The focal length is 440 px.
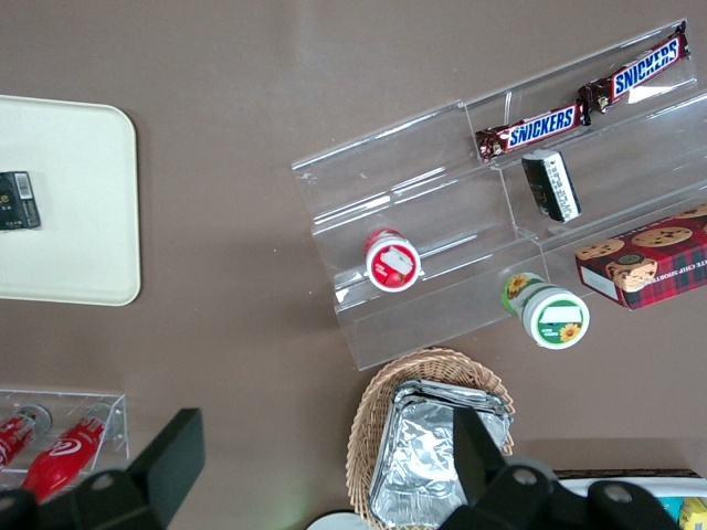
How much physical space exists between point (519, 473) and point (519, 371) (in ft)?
1.872

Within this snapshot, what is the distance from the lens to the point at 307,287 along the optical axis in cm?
59.3

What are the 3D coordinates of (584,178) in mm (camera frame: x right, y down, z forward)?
(285, -106, 559)

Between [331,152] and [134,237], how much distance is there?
280 mm

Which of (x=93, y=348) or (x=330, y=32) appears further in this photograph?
(x=93, y=348)

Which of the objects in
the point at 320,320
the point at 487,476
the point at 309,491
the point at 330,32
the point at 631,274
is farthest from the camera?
the point at 309,491

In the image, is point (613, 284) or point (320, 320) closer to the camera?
point (613, 284)

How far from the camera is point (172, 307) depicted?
0.598 metres

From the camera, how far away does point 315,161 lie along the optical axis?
549mm

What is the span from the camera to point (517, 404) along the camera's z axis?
0.640m

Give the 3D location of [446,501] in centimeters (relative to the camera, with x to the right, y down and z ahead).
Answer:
(11.7, 32.4, 59.4)

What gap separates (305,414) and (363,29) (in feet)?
1.698

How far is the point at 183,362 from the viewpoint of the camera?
61.9 centimetres

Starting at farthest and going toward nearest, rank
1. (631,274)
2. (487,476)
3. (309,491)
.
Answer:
(309,491) → (631,274) → (487,476)

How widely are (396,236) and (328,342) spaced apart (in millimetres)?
244

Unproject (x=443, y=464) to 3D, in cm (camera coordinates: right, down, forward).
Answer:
(10.7, 26.1, 56.7)

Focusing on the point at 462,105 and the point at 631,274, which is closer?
the point at 631,274

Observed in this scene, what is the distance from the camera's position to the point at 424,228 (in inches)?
22.54

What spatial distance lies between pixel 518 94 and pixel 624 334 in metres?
0.362

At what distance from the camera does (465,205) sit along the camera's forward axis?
0.568 metres

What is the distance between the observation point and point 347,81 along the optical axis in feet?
1.735

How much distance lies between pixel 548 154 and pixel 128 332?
1.877 feet

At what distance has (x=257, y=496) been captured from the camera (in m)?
0.668
